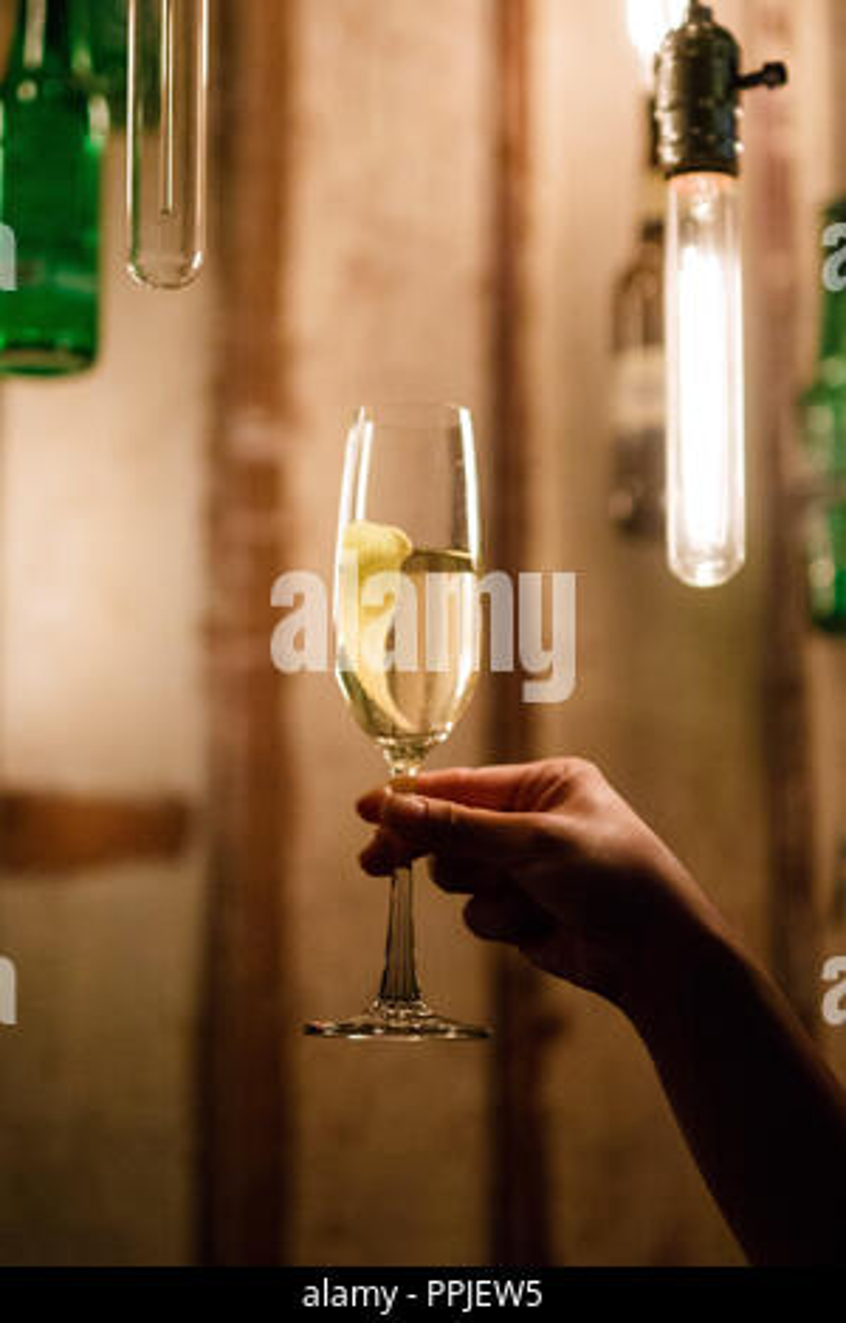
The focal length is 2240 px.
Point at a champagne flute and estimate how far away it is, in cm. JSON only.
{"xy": [407, 641], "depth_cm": 67.6}
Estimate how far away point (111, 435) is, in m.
1.001
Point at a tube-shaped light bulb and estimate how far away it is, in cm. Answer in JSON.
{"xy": [706, 379], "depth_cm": 81.1}
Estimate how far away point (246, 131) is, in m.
1.013
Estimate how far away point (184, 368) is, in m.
1.007
